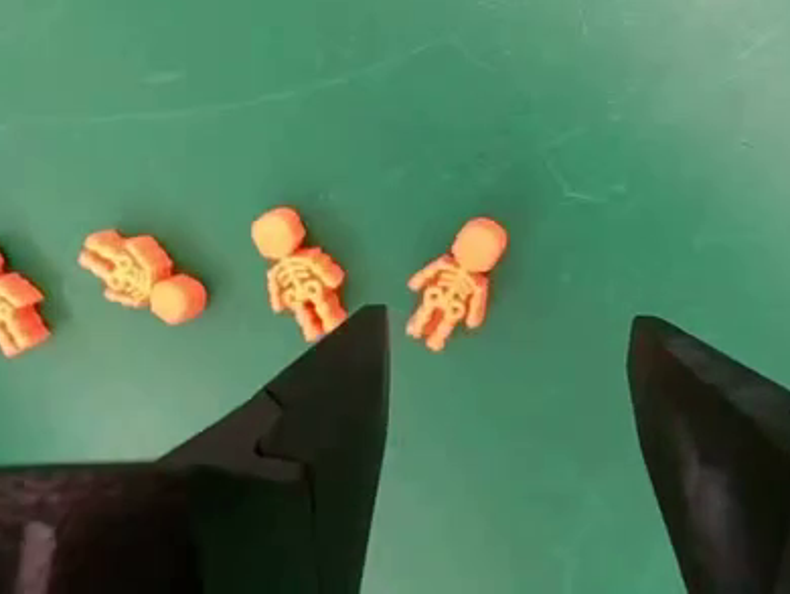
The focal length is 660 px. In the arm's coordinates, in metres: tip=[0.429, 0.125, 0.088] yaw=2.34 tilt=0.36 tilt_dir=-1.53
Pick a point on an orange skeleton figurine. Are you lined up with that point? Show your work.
Orange skeleton figurine: pixel (452, 282)
Spot straight below the gripper: (558, 272)
Gap right in the image ≈ -0.025 m
Gap up in the image ≈ -0.002 m
Image right, in the arm's axes = (cos(yaw), sin(yaw)) = (cos(2.34), sin(2.34)) = (-0.696, 0.718)
Image up, in the arm's axes = (-sin(yaw), cos(yaw)) = (-0.718, -0.696)
Move = gap right × image right + gap up × image up = -0.025 × (-0.696, 0.718) + (-0.002) × (-0.718, -0.696) = (0.019, -0.017) m
Goal = tip + move = (0.429, 0.125) + (0.019, -0.017) = (0.448, 0.108) m
Distance to move = √(0.019² + (-0.017)²) = 0.025 m
Lined up (within 0.02 m)? 0.025 ≥ 0.02, so no
